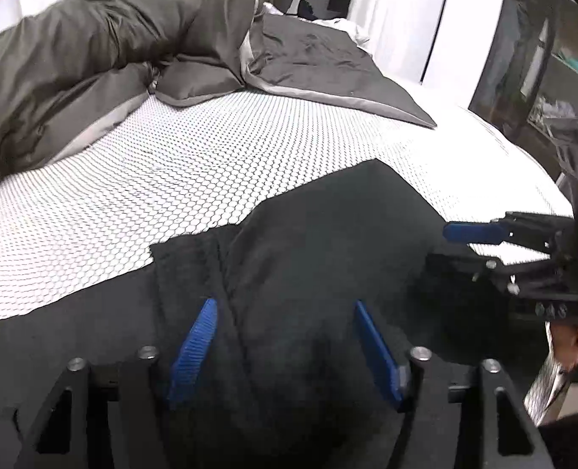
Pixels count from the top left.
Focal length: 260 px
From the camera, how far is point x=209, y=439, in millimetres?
It's about 105 millimetres away.

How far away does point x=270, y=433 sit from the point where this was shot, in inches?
I'd say 4 inches.

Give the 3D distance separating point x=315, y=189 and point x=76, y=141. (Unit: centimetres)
approx 38 centimetres

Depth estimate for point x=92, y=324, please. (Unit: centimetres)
Maybe 14 centimetres.

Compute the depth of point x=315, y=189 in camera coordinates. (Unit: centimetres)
Maybe 25 centimetres.

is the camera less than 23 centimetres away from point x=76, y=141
no

